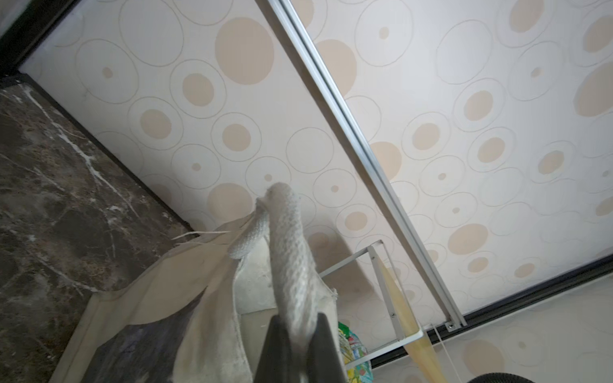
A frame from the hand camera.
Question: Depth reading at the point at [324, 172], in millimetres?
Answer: 621 mm.

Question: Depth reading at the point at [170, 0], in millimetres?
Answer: 420 mm.

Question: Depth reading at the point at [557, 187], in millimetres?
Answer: 687 mm.

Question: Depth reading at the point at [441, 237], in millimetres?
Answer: 746 mm.

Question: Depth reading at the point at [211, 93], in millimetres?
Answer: 504 mm.

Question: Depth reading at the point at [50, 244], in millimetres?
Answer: 355 mm.

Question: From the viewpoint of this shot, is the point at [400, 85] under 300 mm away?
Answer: No.

